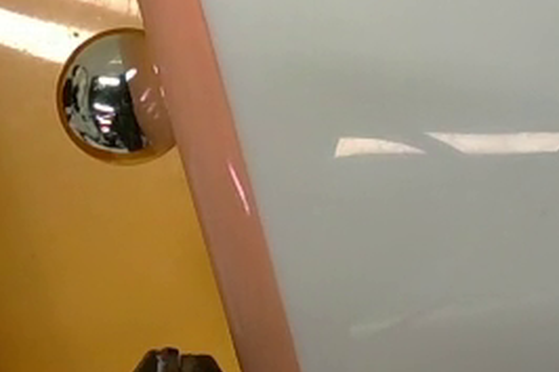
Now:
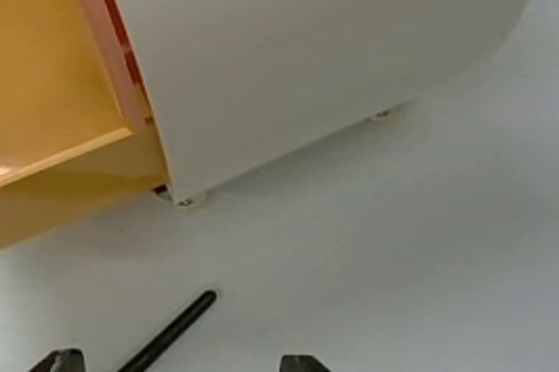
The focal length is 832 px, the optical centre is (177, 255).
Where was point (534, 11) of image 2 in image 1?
out of view
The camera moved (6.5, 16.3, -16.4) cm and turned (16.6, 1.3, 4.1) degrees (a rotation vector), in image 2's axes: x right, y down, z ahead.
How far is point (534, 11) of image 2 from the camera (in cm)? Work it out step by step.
Match in image 1: out of view, so can't triangulate
Depth ≈ 49.5 cm
